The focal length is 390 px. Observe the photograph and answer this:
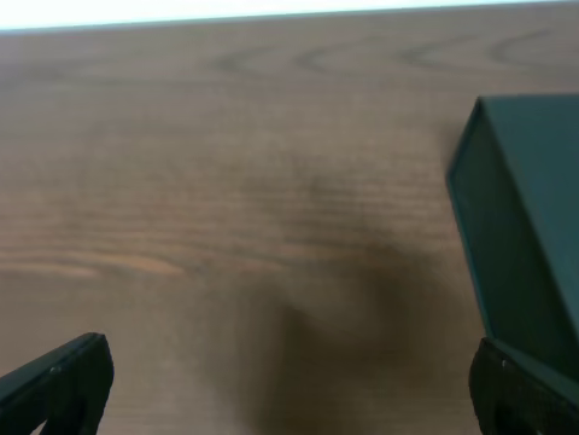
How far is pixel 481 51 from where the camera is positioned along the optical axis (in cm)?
41.7

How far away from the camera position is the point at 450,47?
1.388ft

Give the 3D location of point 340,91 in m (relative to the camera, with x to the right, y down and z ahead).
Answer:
(0.051, -0.125, 0.388)

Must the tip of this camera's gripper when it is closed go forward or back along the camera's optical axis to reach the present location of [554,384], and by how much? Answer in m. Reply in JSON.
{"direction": "back", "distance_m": 0.026}

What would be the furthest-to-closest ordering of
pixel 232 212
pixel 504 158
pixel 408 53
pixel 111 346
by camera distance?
pixel 408 53 → pixel 232 212 → pixel 111 346 → pixel 504 158

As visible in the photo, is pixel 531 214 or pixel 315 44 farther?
pixel 315 44

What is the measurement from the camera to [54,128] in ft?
1.24

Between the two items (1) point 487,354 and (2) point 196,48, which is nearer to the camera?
(1) point 487,354

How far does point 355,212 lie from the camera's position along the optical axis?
0.986 feet

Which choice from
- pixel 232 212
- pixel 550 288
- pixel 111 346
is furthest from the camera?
pixel 232 212

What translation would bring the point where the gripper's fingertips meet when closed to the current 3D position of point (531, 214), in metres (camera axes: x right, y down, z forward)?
(0.121, -0.035, 0.098)

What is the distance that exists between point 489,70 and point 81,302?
1.392 ft

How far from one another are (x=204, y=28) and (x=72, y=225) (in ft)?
0.97

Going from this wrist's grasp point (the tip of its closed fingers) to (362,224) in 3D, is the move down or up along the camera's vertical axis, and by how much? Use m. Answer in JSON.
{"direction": "up", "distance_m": 0.029}

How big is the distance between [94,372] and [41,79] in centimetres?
45.1

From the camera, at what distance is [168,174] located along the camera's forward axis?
1.095 ft

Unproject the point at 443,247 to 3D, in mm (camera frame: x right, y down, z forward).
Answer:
(110, 21, 279)

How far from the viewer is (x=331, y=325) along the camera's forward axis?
250mm

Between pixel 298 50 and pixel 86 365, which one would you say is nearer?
pixel 86 365

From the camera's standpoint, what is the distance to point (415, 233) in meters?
0.29

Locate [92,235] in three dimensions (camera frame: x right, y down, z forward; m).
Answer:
(-0.152, 0.013, 0.300)

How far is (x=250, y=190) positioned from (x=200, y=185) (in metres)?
0.04

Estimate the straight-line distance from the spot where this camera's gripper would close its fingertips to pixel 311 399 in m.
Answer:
0.15

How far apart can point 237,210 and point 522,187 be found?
0.19 metres

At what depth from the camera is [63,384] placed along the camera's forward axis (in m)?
0.08

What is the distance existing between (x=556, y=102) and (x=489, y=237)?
94mm

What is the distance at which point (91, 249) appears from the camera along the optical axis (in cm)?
29.2
